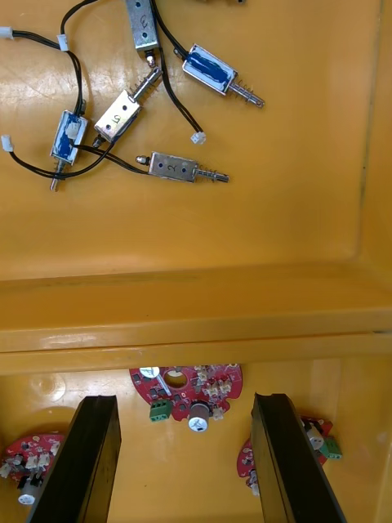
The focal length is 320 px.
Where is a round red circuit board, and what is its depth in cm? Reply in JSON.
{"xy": [214, 386], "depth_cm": 25.0}
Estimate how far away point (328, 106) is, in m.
0.205
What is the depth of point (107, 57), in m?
0.196
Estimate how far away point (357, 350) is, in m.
0.186
